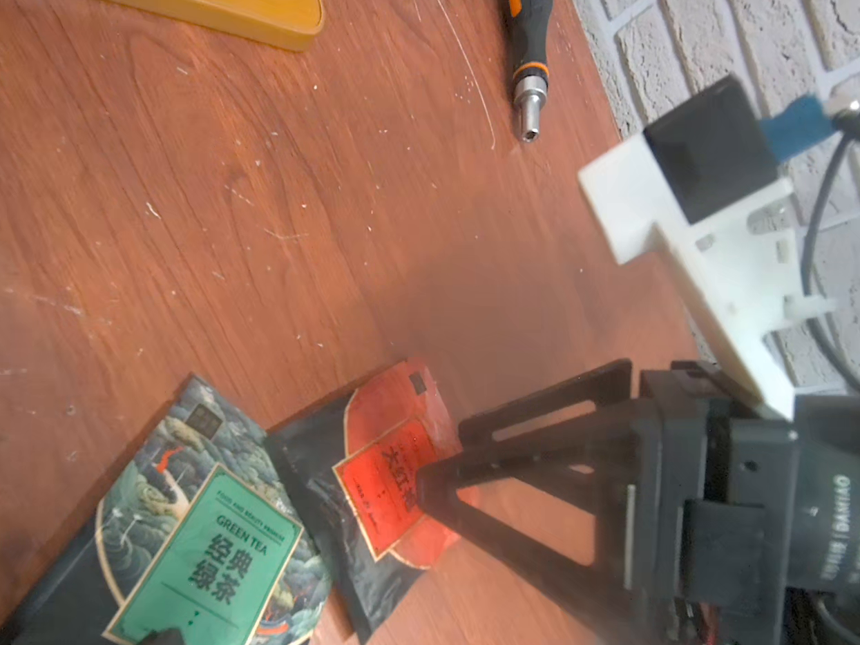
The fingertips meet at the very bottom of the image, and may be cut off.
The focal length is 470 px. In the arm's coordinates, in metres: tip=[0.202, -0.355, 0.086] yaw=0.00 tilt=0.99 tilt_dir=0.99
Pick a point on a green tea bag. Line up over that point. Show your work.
Green tea bag: pixel (206, 563)
Where the gripper would land: (252, 606)
Gap right in the image: about -0.016 m
Gap up in the image: about 0.013 m
Image right, in the arm's axes = (cos(yaw), sin(yaw)) = (cos(0.00), sin(0.00)) = (1.000, 0.000)
Image up, in the arm's axes = (-sin(yaw), cos(yaw)) = (0.000, 1.000)
Move = gap right * image right + gap up * image up = -0.016 * (1.000, 0.000) + 0.013 * (0.000, 1.000) = (-0.016, 0.013) m
New position = tip + move = (0.202, -0.355) + (-0.016, 0.013) = (0.186, -0.342) m
Distance to move = sqrt((-0.016)^2 + 0.013^2) = 0.021 m
Already lined up (within 0.02 m)? 0.021 >= 0.02, so no
